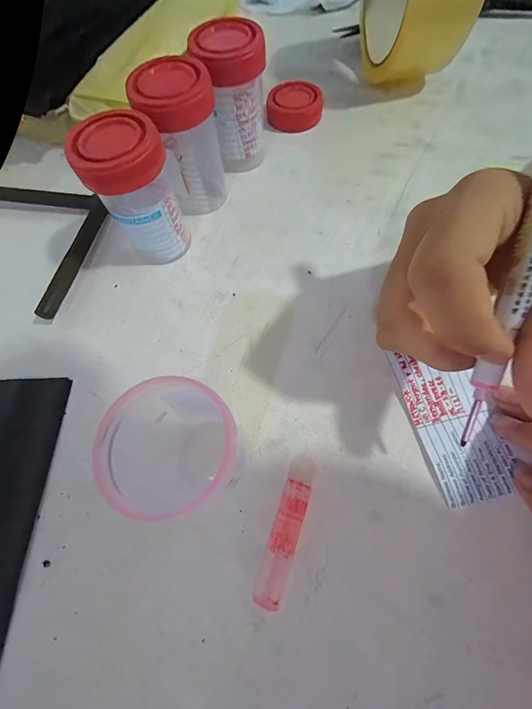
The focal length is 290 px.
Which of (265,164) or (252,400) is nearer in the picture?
(252,400)

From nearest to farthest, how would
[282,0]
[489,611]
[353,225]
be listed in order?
[489,611], [353,225], [282,0]

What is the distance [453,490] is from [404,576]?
4.1cm

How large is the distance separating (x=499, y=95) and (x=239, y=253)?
24.8 cm

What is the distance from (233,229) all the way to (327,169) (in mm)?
83

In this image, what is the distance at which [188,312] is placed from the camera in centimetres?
17.4

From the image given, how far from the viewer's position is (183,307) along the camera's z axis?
175 millimetres

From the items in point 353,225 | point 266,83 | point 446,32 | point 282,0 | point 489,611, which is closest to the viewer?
point 489,611

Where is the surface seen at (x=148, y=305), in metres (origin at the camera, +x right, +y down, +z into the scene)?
(-0.071, -0.029, 0.178)

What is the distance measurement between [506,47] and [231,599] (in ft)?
1.487

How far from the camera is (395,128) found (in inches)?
8.84

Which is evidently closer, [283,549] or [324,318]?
[283,549]

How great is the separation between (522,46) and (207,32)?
11.39 inches

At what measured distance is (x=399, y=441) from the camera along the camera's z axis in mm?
140

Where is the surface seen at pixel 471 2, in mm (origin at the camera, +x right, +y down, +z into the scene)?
(141, -241, 201)

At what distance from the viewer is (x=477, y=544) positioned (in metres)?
0.123

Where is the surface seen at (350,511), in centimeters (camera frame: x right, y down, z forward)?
(3.8, 7.0, 13.1)

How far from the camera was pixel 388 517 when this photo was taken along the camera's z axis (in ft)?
0.420

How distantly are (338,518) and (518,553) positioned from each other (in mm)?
73

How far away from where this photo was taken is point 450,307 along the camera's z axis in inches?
3.38

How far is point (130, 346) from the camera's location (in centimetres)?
16.9

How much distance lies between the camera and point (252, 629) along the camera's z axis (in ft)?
0.380

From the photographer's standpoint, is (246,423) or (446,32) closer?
(246,423)
